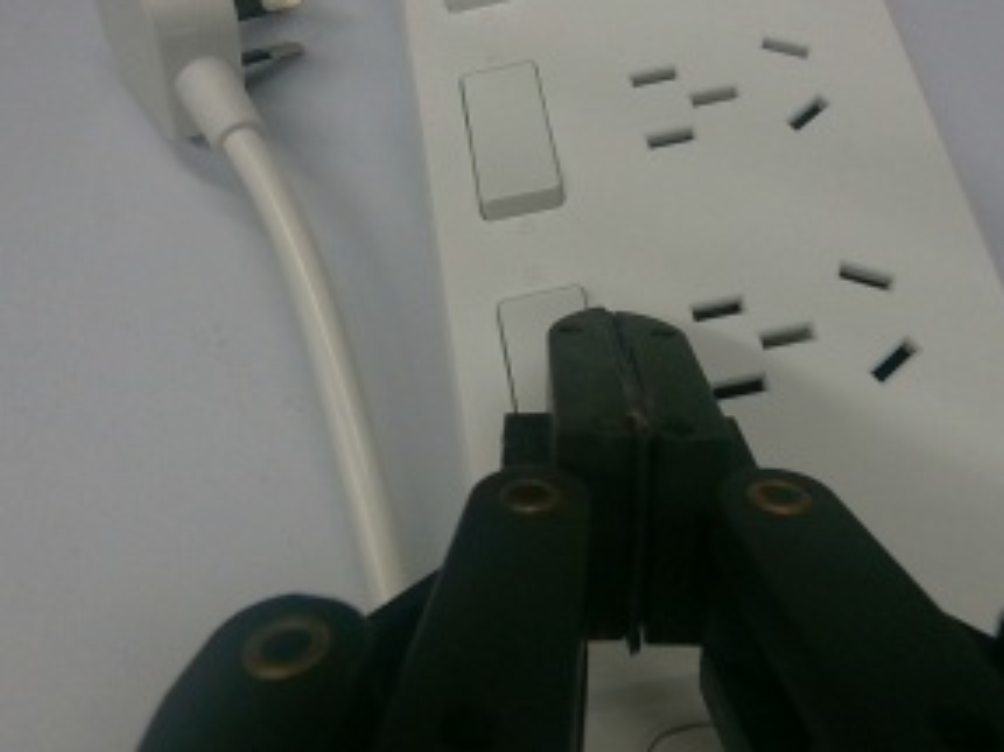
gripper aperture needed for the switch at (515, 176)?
1.3cm.
